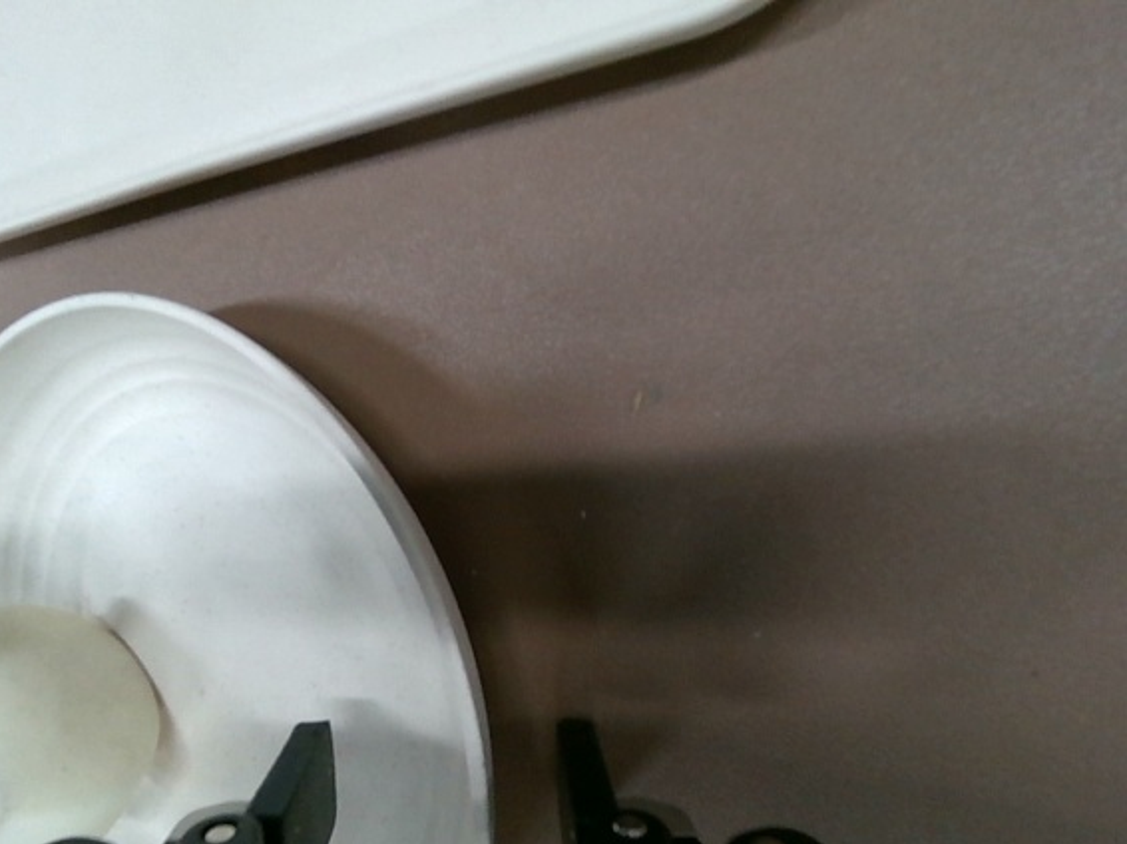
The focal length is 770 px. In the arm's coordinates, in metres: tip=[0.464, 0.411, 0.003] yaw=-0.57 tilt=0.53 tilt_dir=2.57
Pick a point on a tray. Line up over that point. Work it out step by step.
Tray: pixel (8, 118)
Spot straight below the gripper: (443, 761)
Gap right in the picture: about -0.139 m
Gap up in the picture: about 0.156 m
Picture right, in the arm's axes = (cos(yaw), sin(yaw)) = (cos(-0.57), sin(-0.57)) = (0.842, -0.540)
Picture up, in the arm's axes = (-sin(yaw), cos(yaw)) = (0.540, 0.842)
Move = gap right * picture right + gap up * picture up = -0.139 * (0.842, -0.540) + 0.156 * (0.540, 0.842) = (-0.033, 0.206) m
Target = tip + move = (0.464, 0.411) + (-0.033, 0.206) = (0.431, 0.617) m
Length of the move = sqrt((-0.033)^2 + 0.206^2) = 0.209 m
Lined up before moving (within 0.02 m)? 0.209 >= 0.02, so no
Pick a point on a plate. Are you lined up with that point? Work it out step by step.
Plate: pixel (134, 472)
Spot straight below the gripper: (443, 761)
Gap right in the picture: about -0.093 m
Gap up in the picture: about 0.058 m
Picture right, in the arm's axes = (cos(yaw), sin(yaw)) = (cos(-0.57), sin(-0.57)) = (0.842, -0.540)
Picture up, in the arm's axes = (-sin(yaw), cos(yaw)) = (0.540, 0.842)
Move = gap right * picture right + gap up * picture up = -0.093 * (0.842, -0.540) + 0.058 * (0.540, 0.842) = (-0.047, 0.099) m
Target = tip + move = (0.464, 0.411) + (-0.047, 0.099) = (0.417, 0.510) m
Length of the move = sqrt((-0.047)^2 + 0.099^2) = 0.110 m
Lined up (within 0.02 m)? 0.110 >= 0.02, so no
